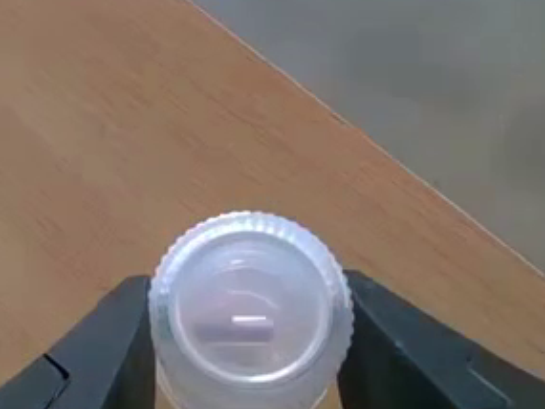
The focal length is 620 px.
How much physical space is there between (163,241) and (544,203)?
110.8cm

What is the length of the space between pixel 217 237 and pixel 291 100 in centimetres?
8.3

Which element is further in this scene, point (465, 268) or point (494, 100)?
point (494, 100)

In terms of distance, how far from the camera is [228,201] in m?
0.162

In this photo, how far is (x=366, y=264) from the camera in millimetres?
161

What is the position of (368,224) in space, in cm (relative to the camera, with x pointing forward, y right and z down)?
(16.5, 2.4, 0.5)

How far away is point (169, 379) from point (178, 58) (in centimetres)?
10.5

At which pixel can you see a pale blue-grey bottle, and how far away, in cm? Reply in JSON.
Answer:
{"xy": [245, 323], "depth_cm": 9.5}

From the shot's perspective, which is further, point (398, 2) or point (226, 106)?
point (398, 2)

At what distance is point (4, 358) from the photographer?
0.468ft

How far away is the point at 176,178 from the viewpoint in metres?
0.163

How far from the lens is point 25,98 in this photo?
0.540ft

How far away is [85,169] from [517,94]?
118.7 cm

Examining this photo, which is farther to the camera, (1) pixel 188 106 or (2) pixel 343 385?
(1) pixel 188 106

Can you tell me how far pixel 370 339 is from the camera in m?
0.086

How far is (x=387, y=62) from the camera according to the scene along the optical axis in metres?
1.205

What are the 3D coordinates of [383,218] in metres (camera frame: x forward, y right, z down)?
(0.166, 0.028, 0.004)

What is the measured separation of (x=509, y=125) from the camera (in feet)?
3.921
